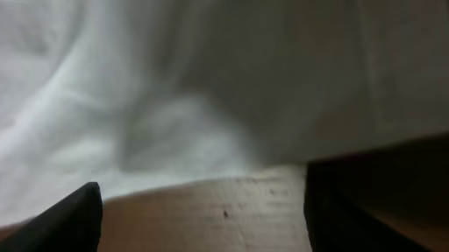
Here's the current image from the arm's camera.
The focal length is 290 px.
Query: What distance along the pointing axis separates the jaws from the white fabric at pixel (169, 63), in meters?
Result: 0.021
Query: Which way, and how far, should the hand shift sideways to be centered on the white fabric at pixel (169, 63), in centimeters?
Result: left: 1.1
